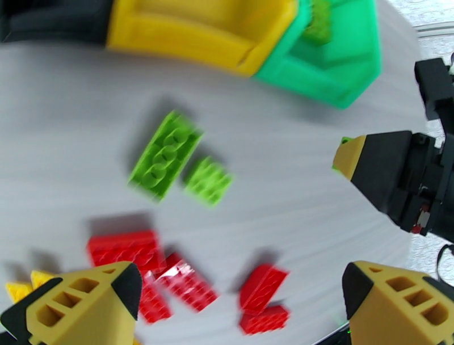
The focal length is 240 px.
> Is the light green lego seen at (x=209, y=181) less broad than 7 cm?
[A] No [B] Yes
[B]
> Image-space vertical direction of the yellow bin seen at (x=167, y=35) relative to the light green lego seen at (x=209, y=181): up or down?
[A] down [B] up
[B]
